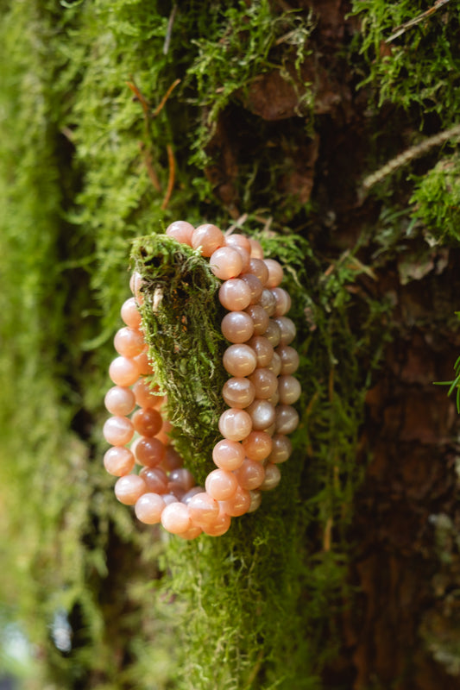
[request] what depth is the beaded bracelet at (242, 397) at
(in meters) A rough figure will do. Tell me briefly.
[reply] Estimated at 0.18 m.
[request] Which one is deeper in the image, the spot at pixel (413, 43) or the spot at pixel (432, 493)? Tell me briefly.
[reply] I think the spot at pixel (432, 493).
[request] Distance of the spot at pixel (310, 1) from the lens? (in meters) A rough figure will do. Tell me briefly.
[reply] Approximately 0.20 m.
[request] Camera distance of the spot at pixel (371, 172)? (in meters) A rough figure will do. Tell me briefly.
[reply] I'd estimate 0.22 m.
